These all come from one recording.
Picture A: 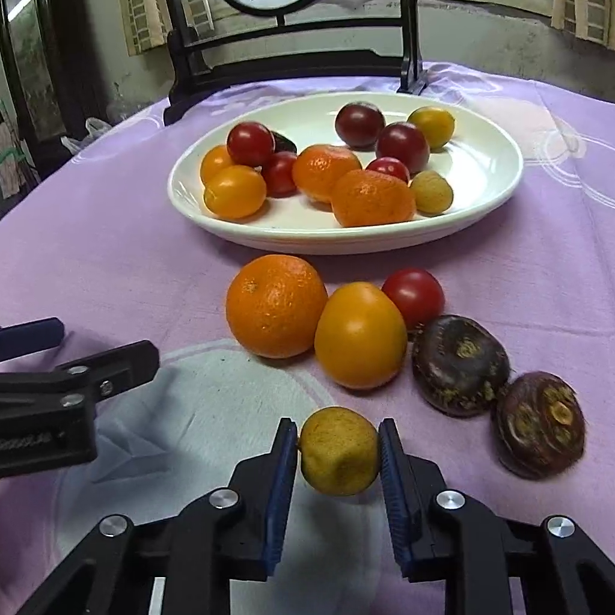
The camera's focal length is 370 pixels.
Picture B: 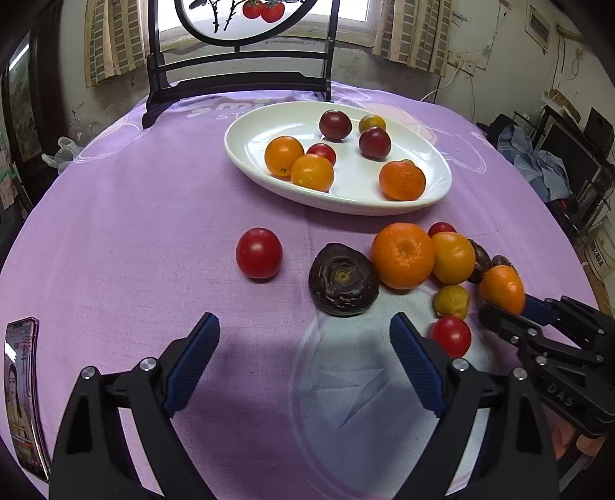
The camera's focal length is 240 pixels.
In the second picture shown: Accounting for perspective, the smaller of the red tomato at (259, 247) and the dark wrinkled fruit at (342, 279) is the red tomato.
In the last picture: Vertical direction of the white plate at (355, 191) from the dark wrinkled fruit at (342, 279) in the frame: up
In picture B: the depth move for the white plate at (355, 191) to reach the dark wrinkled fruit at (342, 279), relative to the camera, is closer
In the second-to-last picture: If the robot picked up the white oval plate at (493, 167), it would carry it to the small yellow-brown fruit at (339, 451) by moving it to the left in the frame.
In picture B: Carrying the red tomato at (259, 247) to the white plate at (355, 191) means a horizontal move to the right in the frame.
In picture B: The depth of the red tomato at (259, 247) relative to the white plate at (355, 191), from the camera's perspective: closer.
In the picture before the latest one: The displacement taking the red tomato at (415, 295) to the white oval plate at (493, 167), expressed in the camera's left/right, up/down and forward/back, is 0.080 m to the right, 0.105 m up and 0.076 m forward.
